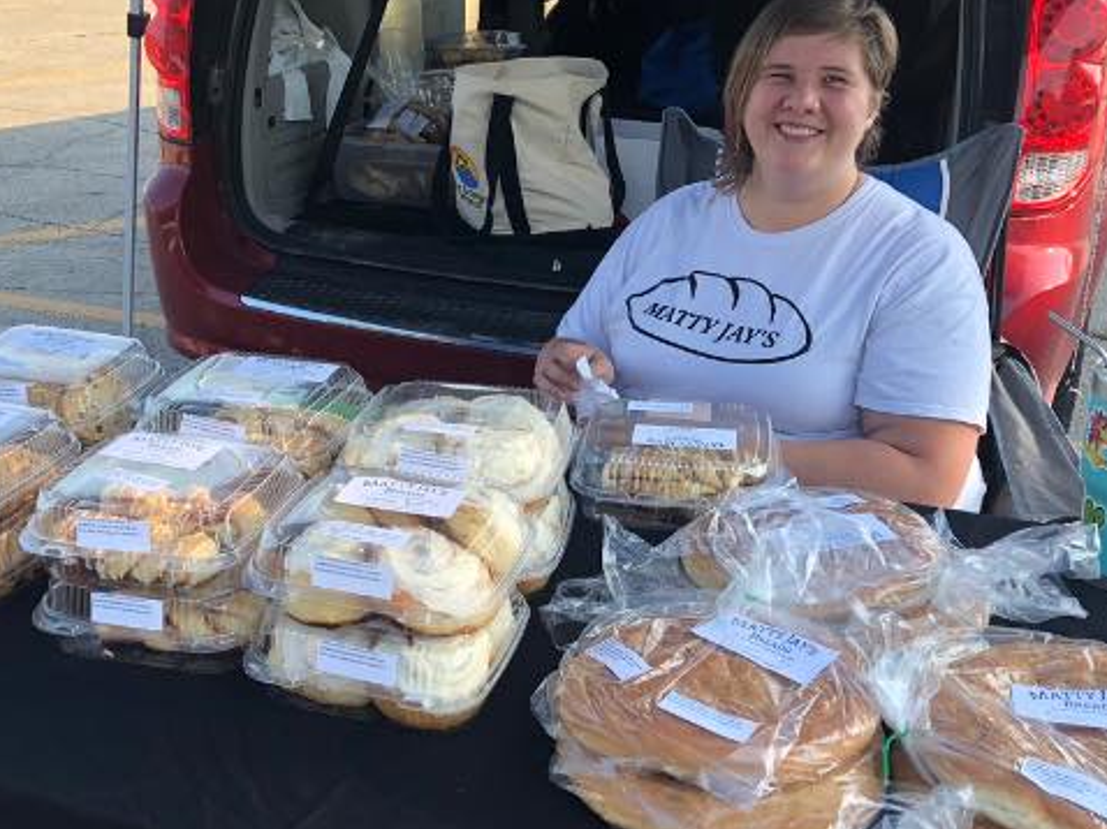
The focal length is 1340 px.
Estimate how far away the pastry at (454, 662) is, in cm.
122.6
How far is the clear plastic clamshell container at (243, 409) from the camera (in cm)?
165.9
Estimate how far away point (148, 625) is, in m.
1.341
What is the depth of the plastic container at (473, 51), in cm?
423.8
